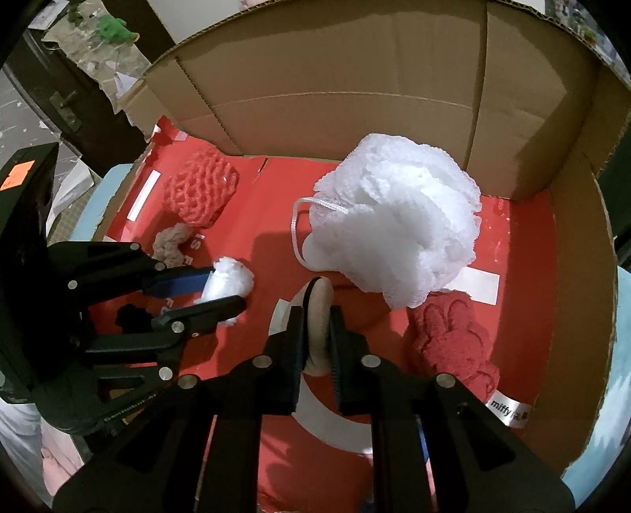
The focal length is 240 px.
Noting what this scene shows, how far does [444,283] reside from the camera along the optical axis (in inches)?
4.26

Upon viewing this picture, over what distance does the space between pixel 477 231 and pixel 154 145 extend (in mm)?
281

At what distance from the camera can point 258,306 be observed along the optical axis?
0.519 feet

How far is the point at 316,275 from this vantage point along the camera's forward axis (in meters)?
0.156

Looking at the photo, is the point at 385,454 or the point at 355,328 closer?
the point at 385,454

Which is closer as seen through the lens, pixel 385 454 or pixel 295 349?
pixel 385 454

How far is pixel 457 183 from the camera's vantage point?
91 mm

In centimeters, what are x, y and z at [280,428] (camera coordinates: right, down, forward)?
(-2.0, 10.9, 12.0)

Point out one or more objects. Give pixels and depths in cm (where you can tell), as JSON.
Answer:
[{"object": "round beige powder puff", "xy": [320, 316], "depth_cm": 10.8}, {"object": "red rabbit-pattern towel", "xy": [454, 339], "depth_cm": 9.4}, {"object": "white mesh bath pouf", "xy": [398, 225]}, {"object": "cotton wad", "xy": [233, 280], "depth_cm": 14.9}]

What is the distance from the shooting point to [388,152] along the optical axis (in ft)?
0.325

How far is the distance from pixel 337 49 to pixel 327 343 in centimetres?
15.2

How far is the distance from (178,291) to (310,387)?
0.101 m

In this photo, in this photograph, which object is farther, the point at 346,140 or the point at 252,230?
the point at 252,230

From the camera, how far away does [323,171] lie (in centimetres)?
19.0

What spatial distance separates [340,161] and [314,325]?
0.453 feet

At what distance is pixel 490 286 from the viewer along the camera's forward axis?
122 millimetres

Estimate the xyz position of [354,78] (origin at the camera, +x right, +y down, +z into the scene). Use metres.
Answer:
(0.024, -0.100, 0.114)

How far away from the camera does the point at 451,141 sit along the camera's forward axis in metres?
0.124
